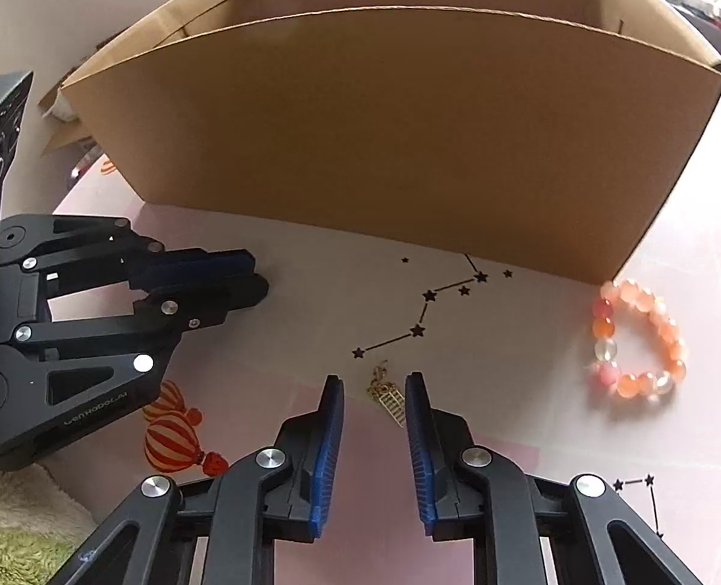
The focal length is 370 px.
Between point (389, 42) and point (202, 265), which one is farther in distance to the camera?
point (202, 265)

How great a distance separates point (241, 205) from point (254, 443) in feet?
0.418

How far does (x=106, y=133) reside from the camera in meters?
0.173

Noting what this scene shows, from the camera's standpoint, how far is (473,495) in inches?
2.66

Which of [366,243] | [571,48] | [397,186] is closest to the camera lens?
[571,48]

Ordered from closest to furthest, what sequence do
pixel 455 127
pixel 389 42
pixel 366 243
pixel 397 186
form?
1. pixel 389 42
2. pixel 455 127
3. pixel 397 186
4. pixel 366 243

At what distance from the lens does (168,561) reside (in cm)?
5.1

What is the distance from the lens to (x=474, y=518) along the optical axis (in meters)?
0.062

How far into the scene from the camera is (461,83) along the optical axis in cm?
9.0

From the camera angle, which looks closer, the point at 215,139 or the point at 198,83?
the point at 198,83

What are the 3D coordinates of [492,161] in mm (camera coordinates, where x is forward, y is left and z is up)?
(112, -43, 44)

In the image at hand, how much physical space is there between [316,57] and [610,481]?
182mm

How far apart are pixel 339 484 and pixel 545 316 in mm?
109

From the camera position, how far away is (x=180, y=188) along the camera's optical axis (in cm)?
20.4

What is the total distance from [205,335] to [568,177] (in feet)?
0.559

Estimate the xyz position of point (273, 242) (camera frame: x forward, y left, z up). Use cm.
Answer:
(19.1, 4.6, 2.7)

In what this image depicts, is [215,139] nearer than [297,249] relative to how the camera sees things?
Yes

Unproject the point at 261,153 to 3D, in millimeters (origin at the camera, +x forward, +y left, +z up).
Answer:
(152, 44, 61)

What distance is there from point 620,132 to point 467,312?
95 millimetres

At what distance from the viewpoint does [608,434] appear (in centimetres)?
11.5

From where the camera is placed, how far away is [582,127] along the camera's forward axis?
84 millimetres

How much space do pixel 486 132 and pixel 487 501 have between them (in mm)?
101

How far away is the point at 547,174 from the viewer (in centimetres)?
10.7
